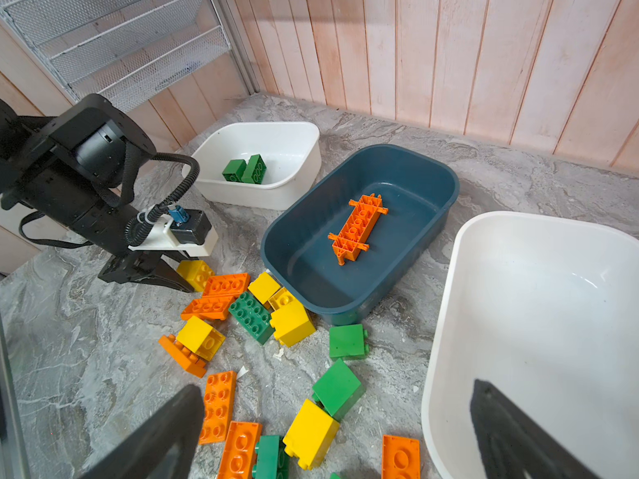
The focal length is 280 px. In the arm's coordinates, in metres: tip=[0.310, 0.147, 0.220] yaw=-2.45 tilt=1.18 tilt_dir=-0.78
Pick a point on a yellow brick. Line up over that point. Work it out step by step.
Yellow brick: pixel (195, 271)
Going straight down, the gripper lands at: (380, 452)
Offset right in the picture ≈ -0.236 m
Offset up in the picture ≈ 0.199 m
Picture right, in the arm's axes = (cos(yaw), sin(yaw)) = (cos(-2.45), sin(-2.45)) = (-0.770, -0.638)
Picture up, in the arm's axes = (-sin(yaw), cos(yaw)) = (0.638, -0.770)
Move = offset right · picture right + offset up · picture up = -0.236 · (-0.770, -0.638) + 0.199 · (0.638, -0.770) = (0.309, -0.003) m
Goal = tip + move = (0.310, 0.147) + (0.309, -0.003) = (0.619, 0.144) m
Length of the move = √(0.309² + (-0.003)²) = 0.309 m
Lined up before the move (within 0.02 m)? 0.309 ≥ 0.02, so no
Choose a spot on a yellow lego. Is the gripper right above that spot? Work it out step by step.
Yellow lego: pixel (310, 435)
Going straight down, the gripper lands at: (380, 452)
Offset right in the picture ≈ -0.059 m
Offset up in the picture ≈ 0.011 m
Picture right, in the arm's axes = (cos(yaw), sin(yaw)) = (cos(-2.45), sin(-2.45)) = (-0.770, -0.638)
Picture up, in the arm's axes = (-sin(yaw), cos(yaw)) = (0.638, -0.770)
Move = offset right · picture right + offset up · picture up = -0.059 · (-0.770, -0.638) + 0.011 · (0.638, -0.770) = (0.052, 0.029) m
Goal = tip + move = (0.310, 0.147) + (0.052, 0.029) = (0.362, 0.176) m
Length of the move = √(0.052² + 0.029²) = 0.060 m
Lined up (within 0.02 m)? 0.060 ≥ 0.02, so no
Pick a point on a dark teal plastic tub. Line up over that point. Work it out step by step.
Dark teal plastic tub: pixel (417, 183)
Going straight down, the gripper lands at: (380, 452)
Offset right in the picture ≈ 0.088 m
Offset up in the picture ≈ 0.295 m
Picture right, in the arm's axes = (cos(yaw), sin(yaw)) = (cos(-2.45), sin(-2.45)) = (-0.770, -0.638)
Picture up, in the arm's axes = (-sin(yaw), cos(yaw)) = (0.638, -0.770)
Move = offset right · picture right + offset up · picture up = 0.088 · (-0.770, -0.638) + 0.295 · (0.638, -0.770) = (0.120, -0.283) m
Goal = tip + move = (0.310, 0.147) + (0.120, -0.283) = (0.430, -0.136) m
Length of the move = √(0.120² + (-0.283)²) = 0.307 m
Lined up before the move (within 0.02 m)? 0.307 ≥ 0.02, so no
